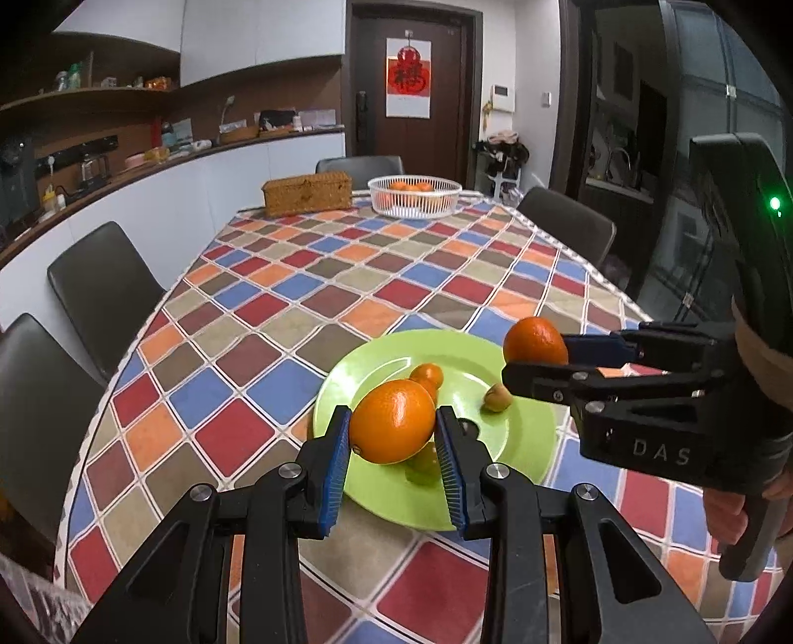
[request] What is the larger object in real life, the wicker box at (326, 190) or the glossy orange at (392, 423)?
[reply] wicker box
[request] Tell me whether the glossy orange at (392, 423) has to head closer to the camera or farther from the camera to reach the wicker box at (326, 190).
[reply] farther
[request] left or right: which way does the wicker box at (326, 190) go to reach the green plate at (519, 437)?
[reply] right
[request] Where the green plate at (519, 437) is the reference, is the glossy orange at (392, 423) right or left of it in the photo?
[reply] left
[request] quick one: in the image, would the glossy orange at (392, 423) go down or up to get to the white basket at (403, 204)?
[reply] up
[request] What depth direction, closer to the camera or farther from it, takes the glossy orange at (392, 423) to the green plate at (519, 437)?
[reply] farther
